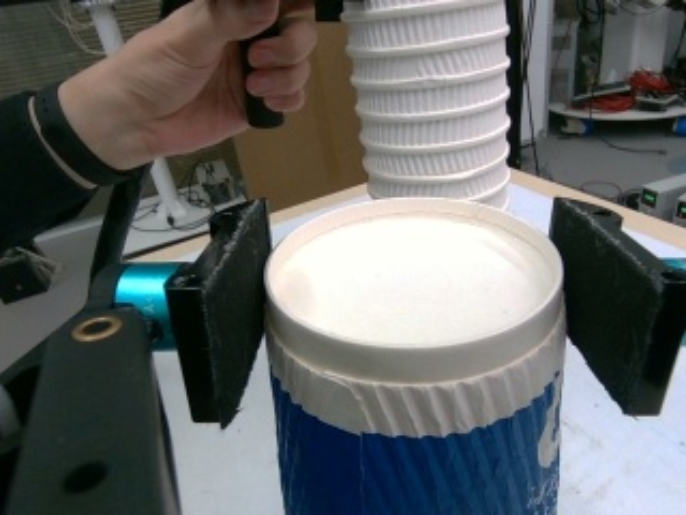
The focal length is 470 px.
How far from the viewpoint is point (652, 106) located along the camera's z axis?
2425 mm

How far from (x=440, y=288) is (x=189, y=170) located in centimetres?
246.5

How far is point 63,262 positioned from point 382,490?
8.159 ft

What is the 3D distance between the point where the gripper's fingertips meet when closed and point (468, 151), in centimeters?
12.8

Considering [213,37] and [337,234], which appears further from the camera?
[213,37]

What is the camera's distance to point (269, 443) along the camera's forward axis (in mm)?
319

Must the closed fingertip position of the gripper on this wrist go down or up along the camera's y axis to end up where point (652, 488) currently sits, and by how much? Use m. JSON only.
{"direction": "down", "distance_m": 0.119}

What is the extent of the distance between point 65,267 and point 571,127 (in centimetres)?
279.0

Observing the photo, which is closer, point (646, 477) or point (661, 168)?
point (646, 477)

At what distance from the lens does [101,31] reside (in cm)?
181.7

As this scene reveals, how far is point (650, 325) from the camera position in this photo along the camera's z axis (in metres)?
0.070

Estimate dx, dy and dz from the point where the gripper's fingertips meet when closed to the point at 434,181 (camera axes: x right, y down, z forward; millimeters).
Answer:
(28, -43, 110)

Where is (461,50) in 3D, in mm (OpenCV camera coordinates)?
(52, -89, 198)

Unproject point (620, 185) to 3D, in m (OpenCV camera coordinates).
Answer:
(1.257, -0.326, 2.022)

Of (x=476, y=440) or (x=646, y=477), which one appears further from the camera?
(x=646, y=477)

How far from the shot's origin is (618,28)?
258.2cm

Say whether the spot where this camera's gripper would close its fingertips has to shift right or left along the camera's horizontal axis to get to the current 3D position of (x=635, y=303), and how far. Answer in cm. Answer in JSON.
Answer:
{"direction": "right", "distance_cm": 3.2}

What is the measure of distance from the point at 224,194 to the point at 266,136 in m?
0.516

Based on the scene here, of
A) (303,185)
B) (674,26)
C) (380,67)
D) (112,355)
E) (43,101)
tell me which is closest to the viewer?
(112,355)

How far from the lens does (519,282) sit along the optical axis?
86mm

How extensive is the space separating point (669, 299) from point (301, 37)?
0.800 ft

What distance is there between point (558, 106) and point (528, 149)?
19.49 inches

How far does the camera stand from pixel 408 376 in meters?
0.072

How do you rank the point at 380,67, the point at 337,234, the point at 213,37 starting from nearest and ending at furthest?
the point at 337,234, the point at 380,67, the point at 213,37

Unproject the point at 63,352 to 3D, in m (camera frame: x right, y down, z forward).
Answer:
(-0.038, 0.013, 0.066)

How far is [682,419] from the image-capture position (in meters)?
0.273

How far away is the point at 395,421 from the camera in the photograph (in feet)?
0.242
